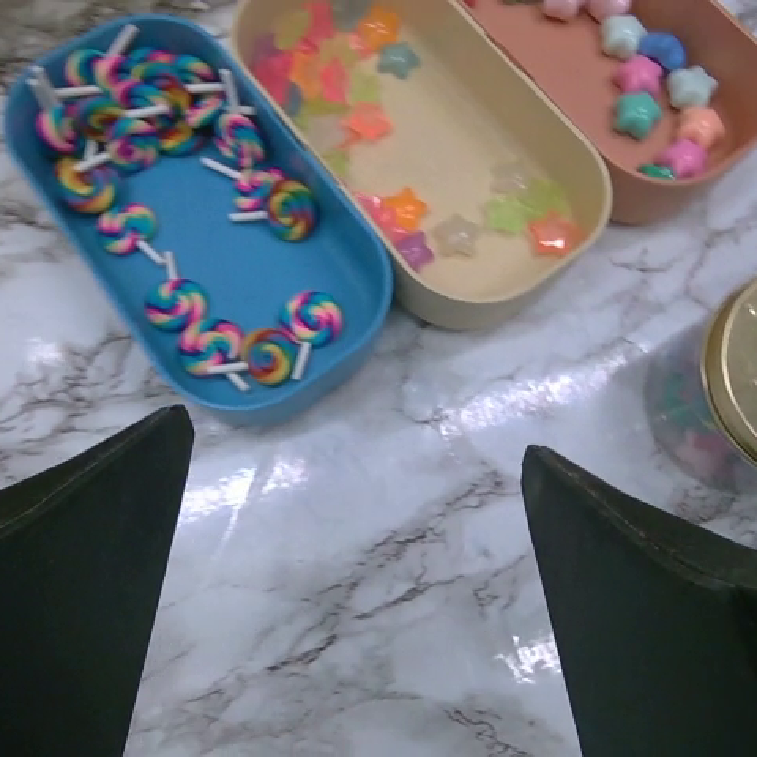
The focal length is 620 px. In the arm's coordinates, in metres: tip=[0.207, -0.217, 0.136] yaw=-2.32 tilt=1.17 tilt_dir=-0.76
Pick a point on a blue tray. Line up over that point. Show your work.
Blue tray: pixel (249, 272)
Where the gripper would land: (349, 512)
Error right in the image ≈ -0.048 m
Error up in the image ≈ 0.109 m
Image right, in the arm's axes = (cos(yaw), sin(yaw)) = (cos(-2.32), sin(-2.32)) = (-0.681, -0.732)
Image up, in the arm's axes = (-sin(yaw), cos(yaw)) = (0.732, -0.681)
Move = error right × image right + error up × image up = -0.048 × (-0.681, -0.732) + 0.109 × (0.732, -0.681) = (0.112, -0.039) m
New position = tip + move = (0.207, -0.217) + (0.112, -0.039) = (0.319, -0.256) m
Distance to move = √(0.112² + (-0.039)²) = 0.119 m
Already lined up (within 0.02 m)? 0.119 ≥ 0.02, so no
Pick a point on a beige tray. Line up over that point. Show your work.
Beige tray: pixel (470, 114)
Where the gripper would land: (349, 512)
Error right in the image ≈ 0.059 m
Error up in the image ≈ 0.197 m
Image right, in the arm's axes = (cos(yaw), sin(yaw)) = (cos(-2.32), sin(-2.32)) = (-0.681, -0.732)
Image up, in the arm's axes = (-sin(yaw), cos(yaw)) = (0.732, -0.681)
Move = error right × image right + error up × image up = 0.059 × (-0.681, -0.732) + 0.197 × (0.732, -0.681) = (0.104, -0.177) m
New position = tip + move = (0.207, -0.217) + (0.104, -0.177) = (0.311, -0.394) m
Distance to move = √(0.104² + (-0.177)²) = 0.205 m
Already lined up (within 0.02 m)? 0.205 ≥ 0.02, so no
